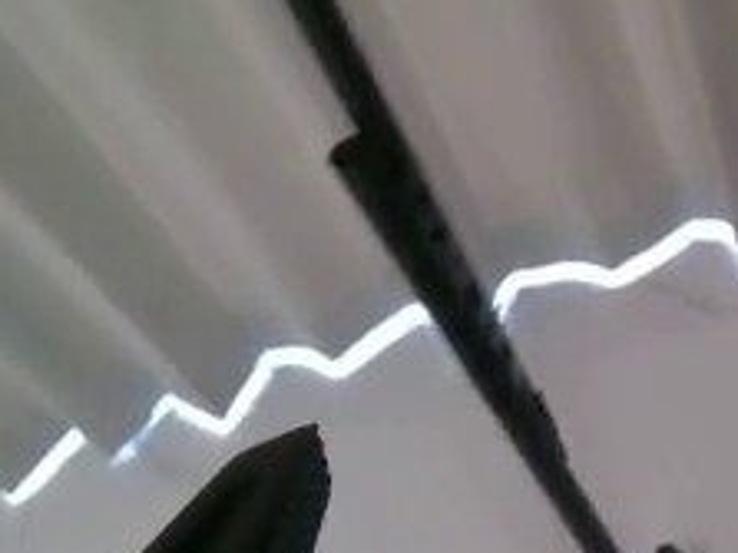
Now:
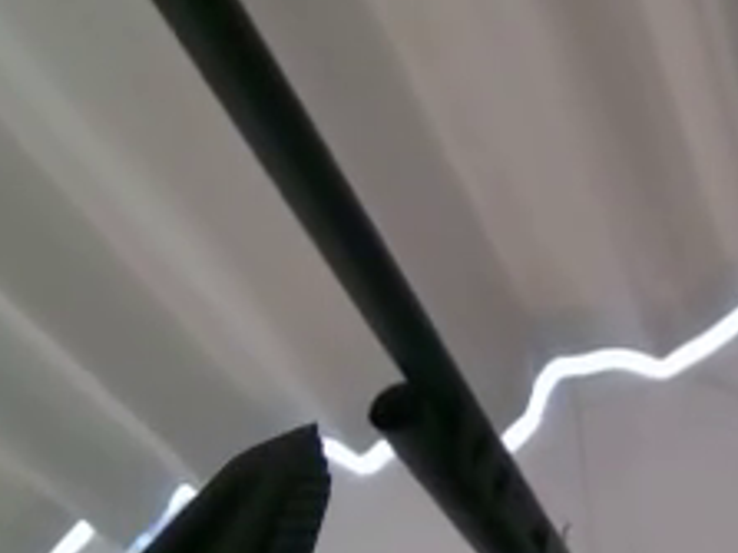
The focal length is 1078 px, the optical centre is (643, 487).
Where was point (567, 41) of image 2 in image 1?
out of view
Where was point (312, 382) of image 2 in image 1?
[294, 297]
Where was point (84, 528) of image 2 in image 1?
[75, 436]
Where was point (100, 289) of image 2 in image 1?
[92, 193]
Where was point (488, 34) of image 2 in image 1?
out of view
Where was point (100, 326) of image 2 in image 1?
[92, 229]
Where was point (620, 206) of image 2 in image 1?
[572, 120]
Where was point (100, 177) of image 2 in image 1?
[93, 82]
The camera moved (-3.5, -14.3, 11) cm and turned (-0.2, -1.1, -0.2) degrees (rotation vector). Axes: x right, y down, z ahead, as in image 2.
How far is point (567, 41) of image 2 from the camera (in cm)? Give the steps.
In image 1: out of view, so can't triangulate
Estimated depth ≈ 106.1 cm
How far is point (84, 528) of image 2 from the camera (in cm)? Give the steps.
In image 1: (75, 436)
Lens distortion: small
Without the rotation = (75, 436) rotated by (0.2, 1.1, 0.2) degrees = (101, 431)
Disparity in y = 431 - 528 = -97 px
Pixels from centre = 431 - 487 = -56 px
Depth = (focal length * move down - pixels from centre * move ahead) / disparity = (1078 * (-14.3) - (-56) * 11) / (-97) = (-15415.4 - (-616)) / (-97) = -14799.4 / (-97) = 152.6 cm
